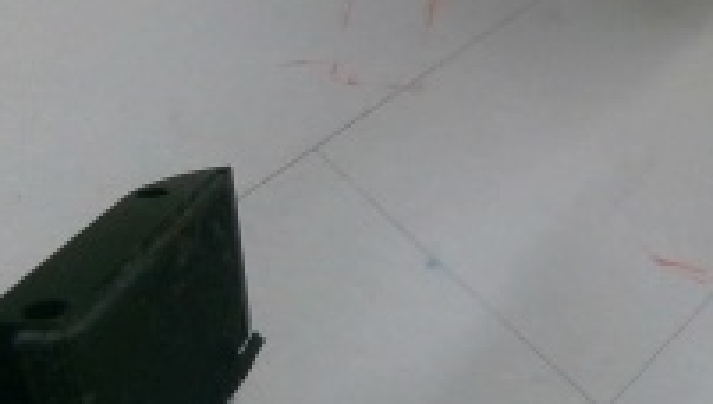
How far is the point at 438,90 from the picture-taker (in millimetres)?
201

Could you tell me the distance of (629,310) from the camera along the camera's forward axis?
16.1 cm

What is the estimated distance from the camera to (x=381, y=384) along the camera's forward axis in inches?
6.04

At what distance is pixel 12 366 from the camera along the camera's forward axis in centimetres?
7.2

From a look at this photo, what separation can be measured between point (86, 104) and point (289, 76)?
48mm

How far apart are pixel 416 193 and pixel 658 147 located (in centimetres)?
6.3

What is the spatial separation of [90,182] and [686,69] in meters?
0.154

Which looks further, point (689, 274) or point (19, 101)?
point (19, 101)

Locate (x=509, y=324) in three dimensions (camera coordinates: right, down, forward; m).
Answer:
(0.033, 0.026, 0.160)

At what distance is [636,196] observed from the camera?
17.9 centimetres

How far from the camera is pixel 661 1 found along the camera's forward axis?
0.219m

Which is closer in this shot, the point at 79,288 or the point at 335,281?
the point at 79,288

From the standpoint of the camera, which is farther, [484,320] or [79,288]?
[484,320]

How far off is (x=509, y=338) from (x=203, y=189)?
85 millimetres

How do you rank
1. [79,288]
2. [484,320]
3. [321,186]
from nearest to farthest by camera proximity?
[79,288], [484,320], [321,186]

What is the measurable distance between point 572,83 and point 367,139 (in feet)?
0.188

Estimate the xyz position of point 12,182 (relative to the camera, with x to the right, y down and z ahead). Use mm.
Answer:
(-75, -4, 186)

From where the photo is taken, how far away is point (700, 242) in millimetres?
170

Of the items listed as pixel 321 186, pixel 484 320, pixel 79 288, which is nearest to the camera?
pixel 79 288

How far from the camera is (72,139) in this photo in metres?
0.194

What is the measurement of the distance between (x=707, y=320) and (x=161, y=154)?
5.15 inches

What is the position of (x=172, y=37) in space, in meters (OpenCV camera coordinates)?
(-0.046, -0.042, 0.213)

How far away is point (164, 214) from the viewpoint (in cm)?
9.0
